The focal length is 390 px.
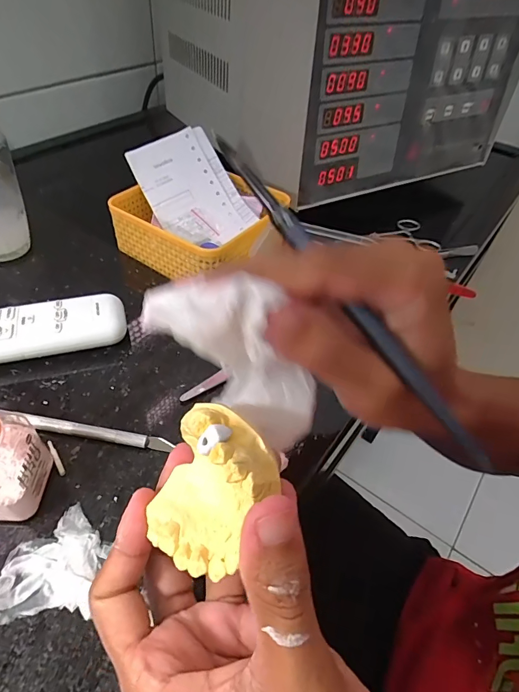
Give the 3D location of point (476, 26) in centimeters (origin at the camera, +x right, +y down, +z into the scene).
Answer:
(22.6, -33.6, 46.2)

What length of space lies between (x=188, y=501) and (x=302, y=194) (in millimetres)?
381

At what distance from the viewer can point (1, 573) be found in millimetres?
175

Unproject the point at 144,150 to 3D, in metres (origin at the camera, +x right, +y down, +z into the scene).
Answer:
(-0.115, -0.187, 0.388)

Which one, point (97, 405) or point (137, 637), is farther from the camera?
point (97, 405)

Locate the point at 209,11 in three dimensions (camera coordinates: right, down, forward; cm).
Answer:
(-6.3, -37.7, 47.4)

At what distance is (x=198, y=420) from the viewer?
0.463 feet

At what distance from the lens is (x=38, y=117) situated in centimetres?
59.5

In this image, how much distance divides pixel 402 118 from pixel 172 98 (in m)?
0.348

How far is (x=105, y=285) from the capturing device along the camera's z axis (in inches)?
13.49

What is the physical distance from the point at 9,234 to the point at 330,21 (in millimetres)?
341

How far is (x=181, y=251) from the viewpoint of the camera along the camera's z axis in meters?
0.335

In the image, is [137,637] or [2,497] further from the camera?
[2,497]

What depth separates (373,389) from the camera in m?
0.155

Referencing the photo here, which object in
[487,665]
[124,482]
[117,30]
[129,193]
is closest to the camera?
[124,482]

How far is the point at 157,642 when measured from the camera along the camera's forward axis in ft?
0.429

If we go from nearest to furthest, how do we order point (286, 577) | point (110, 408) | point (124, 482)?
point (286, 577) < point (124, 482) < point (110, 408)

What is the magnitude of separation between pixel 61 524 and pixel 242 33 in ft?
1.617

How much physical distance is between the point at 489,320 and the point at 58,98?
1.065 m

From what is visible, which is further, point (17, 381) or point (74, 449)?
point (17, 381)

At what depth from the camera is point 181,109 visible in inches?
23.57

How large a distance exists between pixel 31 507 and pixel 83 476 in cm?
3.1

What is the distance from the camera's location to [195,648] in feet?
0.440
